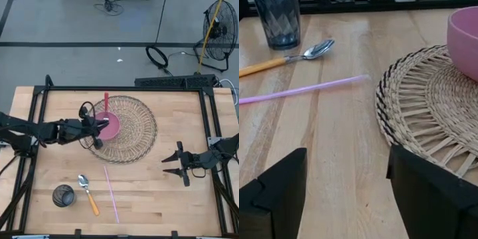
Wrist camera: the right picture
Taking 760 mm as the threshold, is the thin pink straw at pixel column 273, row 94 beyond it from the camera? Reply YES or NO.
NO

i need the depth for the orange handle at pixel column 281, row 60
Somewhere near 421 mm.

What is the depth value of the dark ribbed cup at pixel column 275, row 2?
Approximately 416 mm.

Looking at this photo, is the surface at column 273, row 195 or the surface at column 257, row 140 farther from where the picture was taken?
The surface at column 257, row 140 lies farther out.

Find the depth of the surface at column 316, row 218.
It's roughly 215 mm from the lens.

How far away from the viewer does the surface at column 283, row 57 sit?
Depth: 448 mm.

